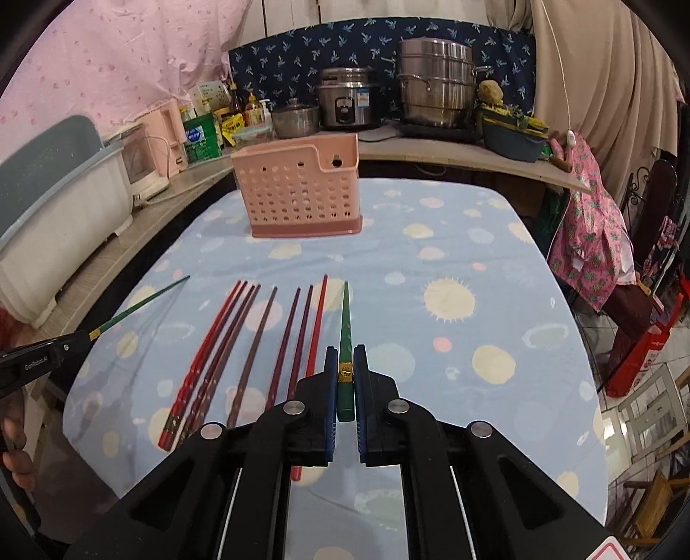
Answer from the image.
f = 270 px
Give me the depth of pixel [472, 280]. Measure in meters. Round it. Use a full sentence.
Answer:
Pixel [472, 280] lies at roughly 0.31 meters from the camera.
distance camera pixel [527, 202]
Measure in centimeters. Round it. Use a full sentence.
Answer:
In camera coordinates, pixel [527, 202] has a depth of 71 centimeters.
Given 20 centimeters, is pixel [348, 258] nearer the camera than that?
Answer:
no
